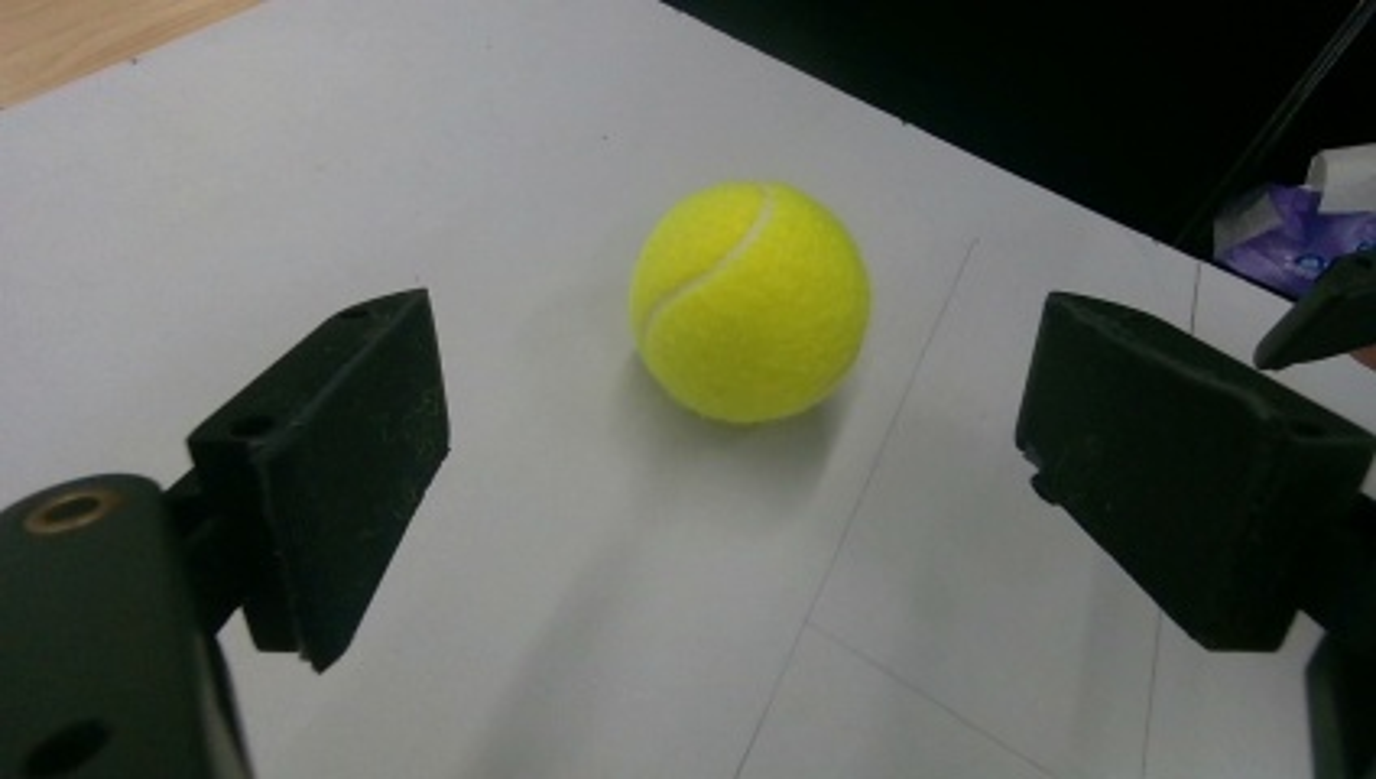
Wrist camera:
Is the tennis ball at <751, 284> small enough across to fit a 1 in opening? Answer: no
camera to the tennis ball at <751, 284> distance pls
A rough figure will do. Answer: 0.17 m from the camera.
